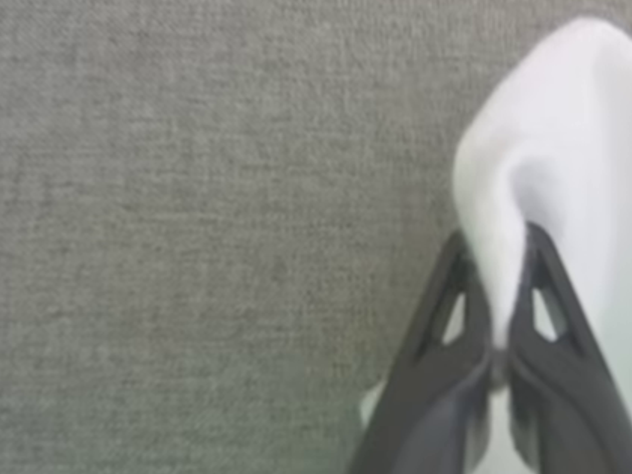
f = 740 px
The scene depth at the point at (x=336, y=41) is 144 mm.
Of the point at (x=533, y=11) and the point at (x=443, y=373), the camera is farther from the point at (x=533, y=11).
The real-world distance between the point at (x=145, y=271) and the point at (x=443, y=373) is approximately 74 mm.
